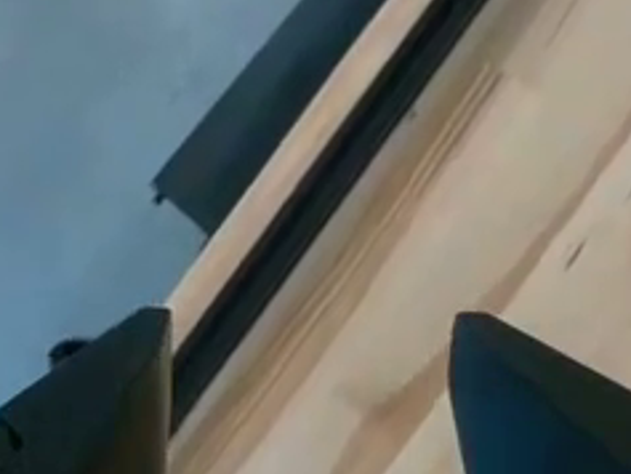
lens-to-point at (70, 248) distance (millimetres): 1398
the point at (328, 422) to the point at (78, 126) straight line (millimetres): 1115
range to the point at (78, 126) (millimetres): 1431
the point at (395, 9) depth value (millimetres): 451
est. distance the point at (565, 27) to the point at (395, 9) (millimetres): 86
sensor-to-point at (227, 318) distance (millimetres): 442
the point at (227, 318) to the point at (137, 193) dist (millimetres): 988
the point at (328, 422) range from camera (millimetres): 432
